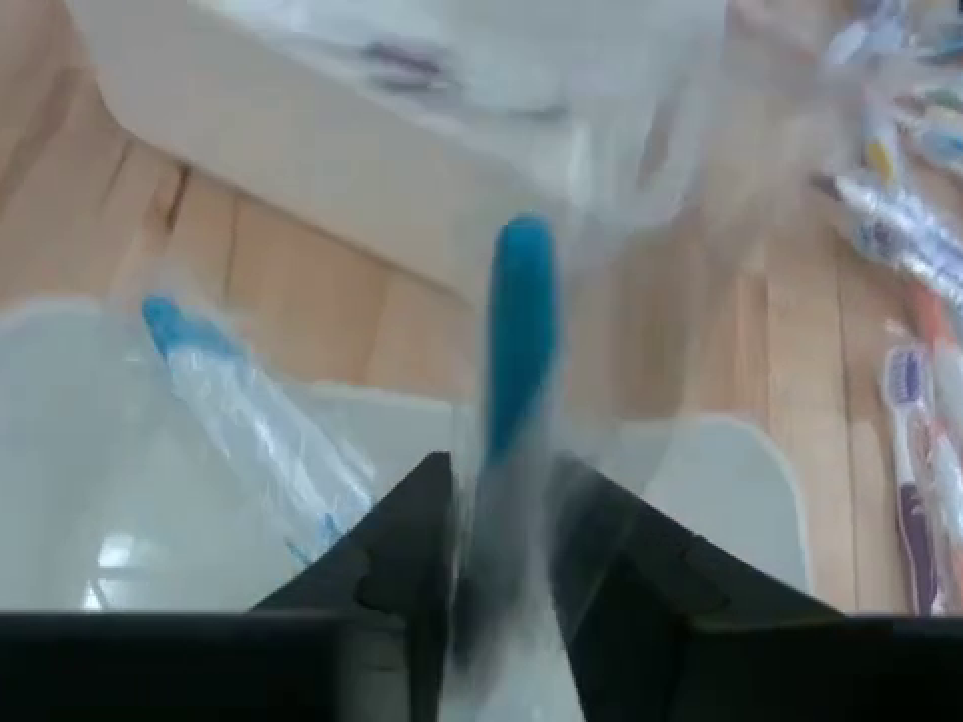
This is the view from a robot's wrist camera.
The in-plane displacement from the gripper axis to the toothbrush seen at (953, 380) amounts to 246mm to the right and 62mm down.
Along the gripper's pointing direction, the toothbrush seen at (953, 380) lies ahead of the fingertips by 209mm.
